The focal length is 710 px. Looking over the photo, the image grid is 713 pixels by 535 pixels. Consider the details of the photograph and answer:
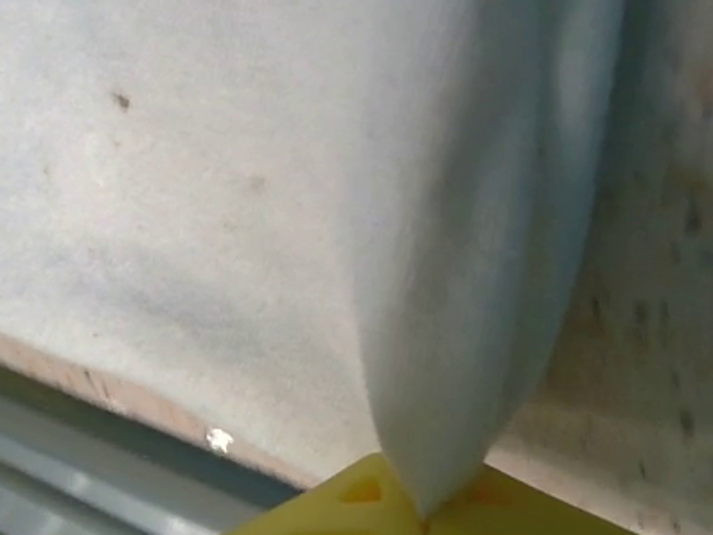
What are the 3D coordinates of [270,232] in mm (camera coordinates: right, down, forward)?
(-13, -6, 111)

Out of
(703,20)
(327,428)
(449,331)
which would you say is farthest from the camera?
(327,428)

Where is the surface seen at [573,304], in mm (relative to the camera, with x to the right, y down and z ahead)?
(28, 5, 89)

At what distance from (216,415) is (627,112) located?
0.09 m

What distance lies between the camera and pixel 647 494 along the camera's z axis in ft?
0.31

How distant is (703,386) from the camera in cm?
8.4

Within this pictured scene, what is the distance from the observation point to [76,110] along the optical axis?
122 millimetres

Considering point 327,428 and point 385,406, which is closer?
point 385,406

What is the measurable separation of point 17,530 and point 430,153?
17.4cm

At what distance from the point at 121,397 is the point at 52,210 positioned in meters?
0.04

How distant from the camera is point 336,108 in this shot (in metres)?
0.09

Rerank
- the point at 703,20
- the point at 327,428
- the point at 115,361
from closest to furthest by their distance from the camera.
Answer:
the point at 703,20
the point at 327,428
the point at 115,361

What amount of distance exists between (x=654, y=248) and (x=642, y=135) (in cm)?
1.4

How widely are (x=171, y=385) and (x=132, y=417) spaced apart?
18 mm

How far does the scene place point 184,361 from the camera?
0.13 m

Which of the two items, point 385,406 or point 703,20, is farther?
point 385,406

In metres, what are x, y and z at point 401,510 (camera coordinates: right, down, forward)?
(0.005, 0.026, 0.076)

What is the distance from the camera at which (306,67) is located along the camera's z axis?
3.74 inches

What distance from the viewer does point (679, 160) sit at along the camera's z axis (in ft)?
0.25

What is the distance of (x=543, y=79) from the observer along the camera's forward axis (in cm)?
7.7

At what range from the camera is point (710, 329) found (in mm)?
81

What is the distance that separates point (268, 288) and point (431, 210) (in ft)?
0.13

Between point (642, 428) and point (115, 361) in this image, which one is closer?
point (642, 428)
